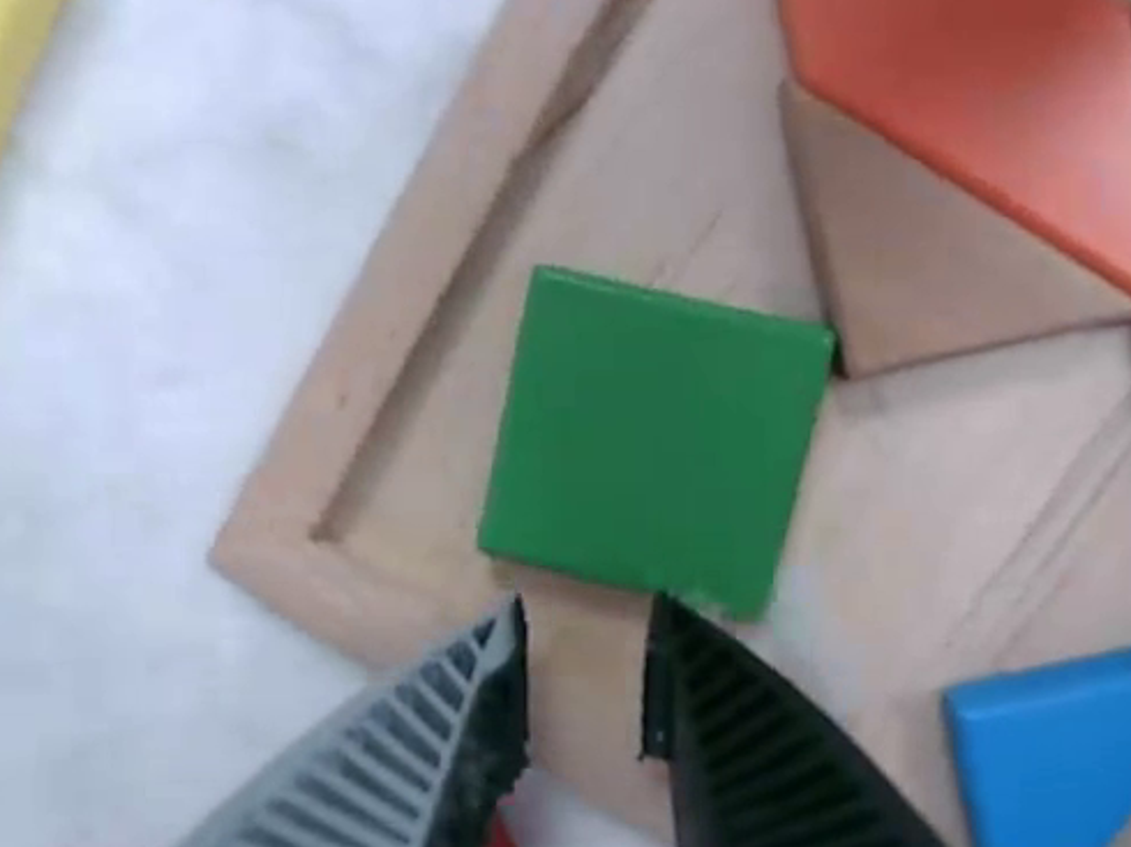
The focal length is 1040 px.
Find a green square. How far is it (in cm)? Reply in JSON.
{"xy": [658, 430], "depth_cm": 12.4}
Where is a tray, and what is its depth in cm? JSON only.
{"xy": [393, 282], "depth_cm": 12.5}
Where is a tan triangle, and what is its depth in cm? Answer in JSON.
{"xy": [926, 259], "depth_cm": 11.8}
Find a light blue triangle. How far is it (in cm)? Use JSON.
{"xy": [1074, 753], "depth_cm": 12.4}
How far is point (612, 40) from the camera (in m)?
0.121
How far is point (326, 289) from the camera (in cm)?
13.1
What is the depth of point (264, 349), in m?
0.132
